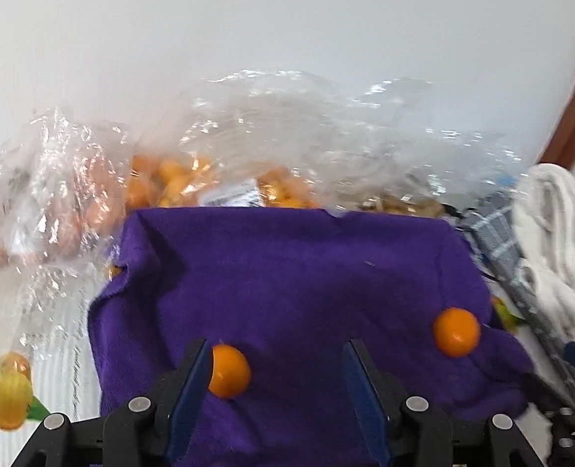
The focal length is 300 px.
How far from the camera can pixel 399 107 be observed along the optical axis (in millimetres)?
281

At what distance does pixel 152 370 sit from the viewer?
6.32 inches

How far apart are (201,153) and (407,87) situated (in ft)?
0.69

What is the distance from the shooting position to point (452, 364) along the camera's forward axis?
0.22 metres

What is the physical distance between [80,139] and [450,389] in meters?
0.38

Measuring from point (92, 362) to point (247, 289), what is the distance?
137mm

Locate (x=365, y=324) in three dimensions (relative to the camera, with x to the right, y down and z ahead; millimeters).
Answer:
(65, 74, 238)

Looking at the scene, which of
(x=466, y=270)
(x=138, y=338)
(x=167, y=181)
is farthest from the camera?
(x=466, y=270)

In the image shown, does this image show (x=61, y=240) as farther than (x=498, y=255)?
No

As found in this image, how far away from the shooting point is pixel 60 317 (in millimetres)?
187

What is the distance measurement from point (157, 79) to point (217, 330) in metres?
0.25

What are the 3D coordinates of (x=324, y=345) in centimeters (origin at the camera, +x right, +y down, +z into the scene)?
(2.9, 8.4, 21.7)

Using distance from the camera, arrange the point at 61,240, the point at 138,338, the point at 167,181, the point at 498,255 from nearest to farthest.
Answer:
the point at 138,338, the point at 61,240, the point at 167,181, the point at 498,255

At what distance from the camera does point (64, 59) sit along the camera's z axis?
0.699 feet

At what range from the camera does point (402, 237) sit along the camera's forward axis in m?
0.30

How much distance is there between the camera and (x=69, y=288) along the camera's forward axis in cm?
20.6

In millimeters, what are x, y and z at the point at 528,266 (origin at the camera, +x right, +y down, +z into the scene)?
(287, 29, 277)

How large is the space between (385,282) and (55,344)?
11.53 inches

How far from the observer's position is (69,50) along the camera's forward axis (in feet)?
0.68

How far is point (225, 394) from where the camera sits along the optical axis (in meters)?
0.17

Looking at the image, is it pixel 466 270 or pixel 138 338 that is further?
pixel 466 270

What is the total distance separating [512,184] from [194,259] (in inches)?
13.80

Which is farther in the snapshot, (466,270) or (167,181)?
(466,270)
